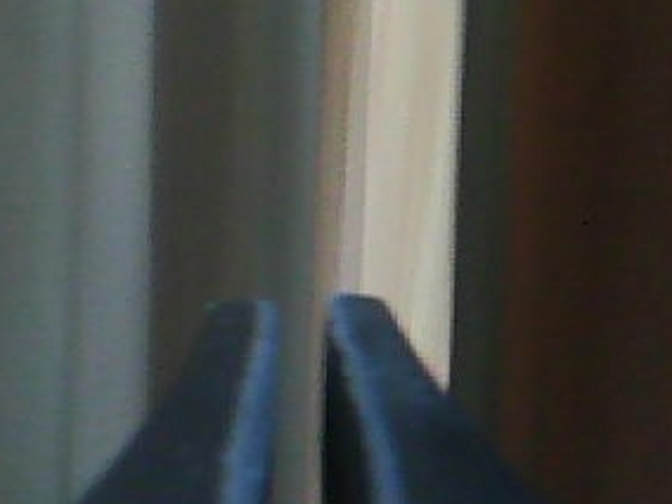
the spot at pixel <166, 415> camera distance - 9.3 cm
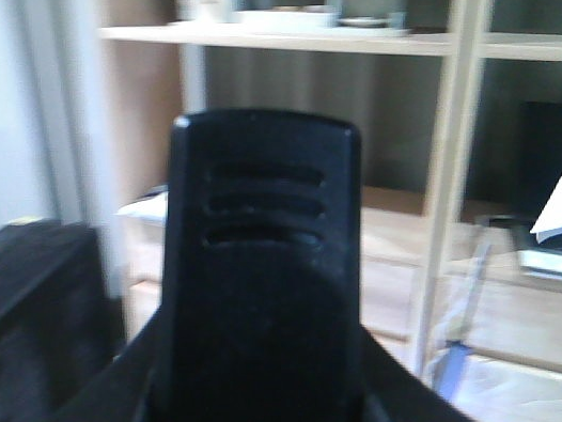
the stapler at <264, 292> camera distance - 9.1 cm
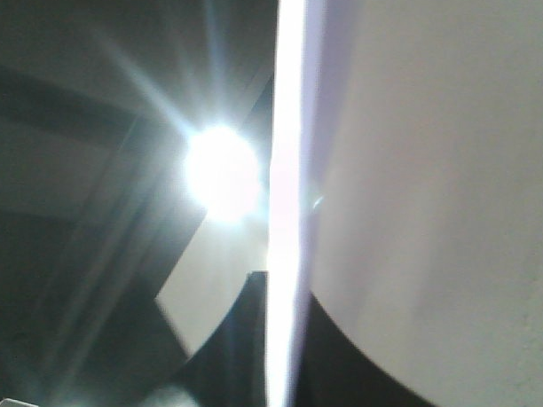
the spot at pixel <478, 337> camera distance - 49.0 cm
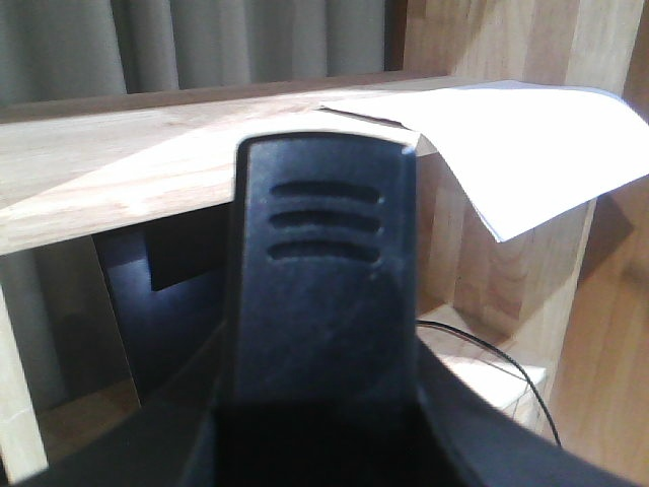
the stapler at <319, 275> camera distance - 8.4 cm
